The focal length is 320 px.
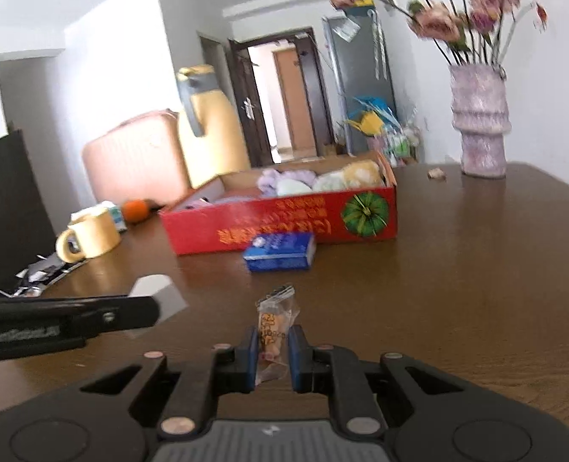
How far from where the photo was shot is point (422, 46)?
1.478 metres

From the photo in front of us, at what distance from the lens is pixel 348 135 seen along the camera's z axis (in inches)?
120.06

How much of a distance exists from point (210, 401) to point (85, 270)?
546 mm

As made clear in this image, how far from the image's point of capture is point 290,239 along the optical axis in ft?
1.224

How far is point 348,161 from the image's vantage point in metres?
0.568

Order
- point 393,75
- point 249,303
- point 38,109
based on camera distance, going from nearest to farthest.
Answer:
point 249,303 < point 393,75 < point 38,109

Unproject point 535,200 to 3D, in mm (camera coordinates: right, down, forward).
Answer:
(432, -64, 415)

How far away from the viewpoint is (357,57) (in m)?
2.713

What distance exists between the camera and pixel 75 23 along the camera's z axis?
2422mm

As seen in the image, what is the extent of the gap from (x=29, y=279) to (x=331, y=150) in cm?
396.2

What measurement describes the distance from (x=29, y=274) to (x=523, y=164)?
3.677ft

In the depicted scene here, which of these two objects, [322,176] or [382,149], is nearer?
[322,176]

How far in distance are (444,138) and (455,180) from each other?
1.105 meters

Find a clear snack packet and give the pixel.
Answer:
[274, 326]

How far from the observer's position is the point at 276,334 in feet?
0.425

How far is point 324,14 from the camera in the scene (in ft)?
12.669

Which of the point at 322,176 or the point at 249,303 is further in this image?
the point at 322,176

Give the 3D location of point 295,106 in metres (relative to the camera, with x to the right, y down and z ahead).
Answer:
(0.190, -2.041, 4.873)
